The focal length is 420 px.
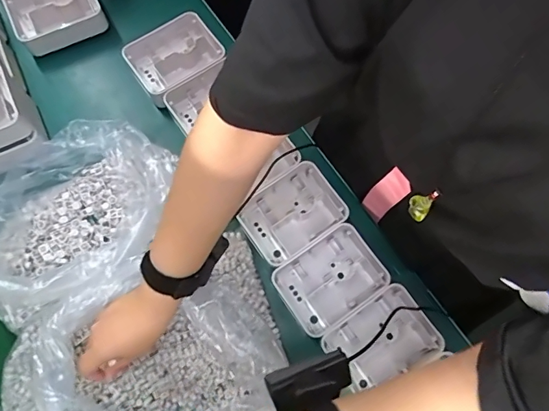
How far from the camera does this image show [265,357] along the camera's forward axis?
474 mm

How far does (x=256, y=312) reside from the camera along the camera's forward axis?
524 mm

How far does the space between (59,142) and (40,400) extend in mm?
318

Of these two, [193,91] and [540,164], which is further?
[193,91]

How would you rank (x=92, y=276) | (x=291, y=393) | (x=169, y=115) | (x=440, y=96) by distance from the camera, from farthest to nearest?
1. (x=169, y=115)
2. (x=92, y=276)
3. (x=291, y=393)
4. (x=440, y=96)

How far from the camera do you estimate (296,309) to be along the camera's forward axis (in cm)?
54.9

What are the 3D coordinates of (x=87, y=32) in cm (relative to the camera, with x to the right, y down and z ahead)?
(-27.9, -26.0, 63.4)

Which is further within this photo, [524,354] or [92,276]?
[92,276]

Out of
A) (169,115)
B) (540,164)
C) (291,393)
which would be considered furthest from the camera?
(169,115)

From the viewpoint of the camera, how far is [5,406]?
477mm

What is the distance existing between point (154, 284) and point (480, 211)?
0.972ft

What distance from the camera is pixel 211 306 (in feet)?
1.59

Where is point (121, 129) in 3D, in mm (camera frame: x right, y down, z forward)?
(-201, -100, 555)

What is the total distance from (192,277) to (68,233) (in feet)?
0.78

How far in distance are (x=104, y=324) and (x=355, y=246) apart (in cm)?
31.1

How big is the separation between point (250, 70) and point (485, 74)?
15.6 cm

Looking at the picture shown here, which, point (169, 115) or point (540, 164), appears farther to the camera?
point (169, 115)

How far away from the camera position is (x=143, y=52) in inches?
24.96

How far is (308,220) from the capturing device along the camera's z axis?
0.58 metres

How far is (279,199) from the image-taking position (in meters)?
0.59

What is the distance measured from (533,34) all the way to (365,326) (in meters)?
0.42

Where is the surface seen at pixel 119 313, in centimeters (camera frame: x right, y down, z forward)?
(-16.2, 11.3, 44.3)

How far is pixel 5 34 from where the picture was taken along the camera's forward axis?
24.90 inches
